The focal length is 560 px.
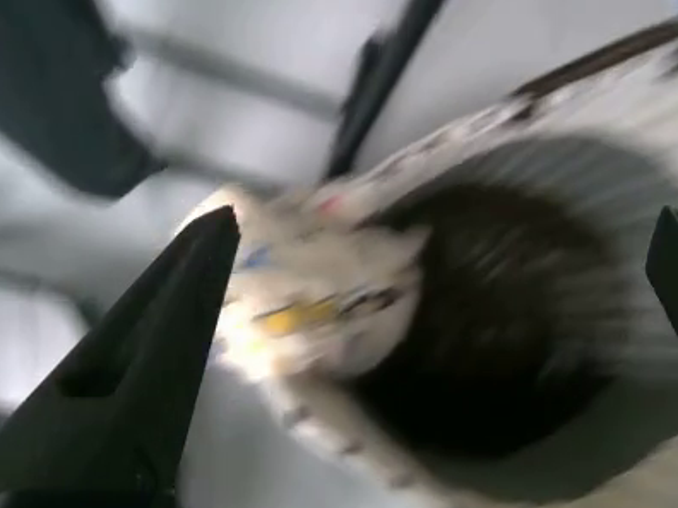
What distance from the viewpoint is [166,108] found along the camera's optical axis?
76.5 centimetres

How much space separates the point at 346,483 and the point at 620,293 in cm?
43.0

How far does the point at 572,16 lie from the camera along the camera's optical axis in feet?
2.891

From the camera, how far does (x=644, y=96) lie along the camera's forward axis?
0.404 m

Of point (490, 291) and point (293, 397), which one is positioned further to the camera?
point (490, 291)

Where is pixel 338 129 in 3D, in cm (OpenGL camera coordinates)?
(0.1, 17.9, -79.3)

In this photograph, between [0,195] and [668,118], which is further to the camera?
[0,195]

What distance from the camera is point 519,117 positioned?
33.0cm

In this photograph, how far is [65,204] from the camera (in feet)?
2.428

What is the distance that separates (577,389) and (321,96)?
0.527 metres

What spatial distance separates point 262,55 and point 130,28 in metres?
0.175

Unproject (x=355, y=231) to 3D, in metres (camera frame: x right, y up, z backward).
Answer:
(0.011, 0.014, -0.335)

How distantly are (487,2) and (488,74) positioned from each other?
0.403 ft

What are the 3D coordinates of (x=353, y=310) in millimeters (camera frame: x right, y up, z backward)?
(10, -33, -331)

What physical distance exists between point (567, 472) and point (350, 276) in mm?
347

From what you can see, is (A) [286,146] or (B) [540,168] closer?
(B) [540,168]

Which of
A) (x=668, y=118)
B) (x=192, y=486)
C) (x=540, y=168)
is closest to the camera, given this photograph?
(x=668, y=118)

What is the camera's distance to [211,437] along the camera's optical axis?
71.7 cm

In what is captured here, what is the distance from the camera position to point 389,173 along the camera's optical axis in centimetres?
33.1

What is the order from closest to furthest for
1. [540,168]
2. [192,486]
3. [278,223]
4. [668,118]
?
1. [278,223]
2. [668,118]
3. [540,168]
4. [192,486]

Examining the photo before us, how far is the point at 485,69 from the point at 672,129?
43.3 centimetres

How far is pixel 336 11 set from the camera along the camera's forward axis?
2.689 ft

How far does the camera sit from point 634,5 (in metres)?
0.905
